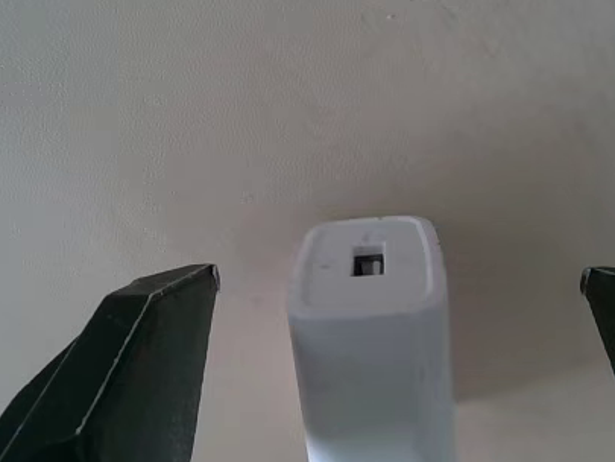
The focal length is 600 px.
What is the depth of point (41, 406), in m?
0.06
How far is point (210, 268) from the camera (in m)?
0.10
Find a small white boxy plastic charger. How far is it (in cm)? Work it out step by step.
Pixel: (366, 300)
Endpoints: (302, 400), (452, 391)
Size in the image = √((452 - 302)² + (400 - 391)²) = 150 px
Physical size ≈ 2.2 cm
Distance from the camera = focal length · physical size / size in the image = 600 · 2.2 / 150 = 8.8 cm
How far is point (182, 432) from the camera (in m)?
0.08
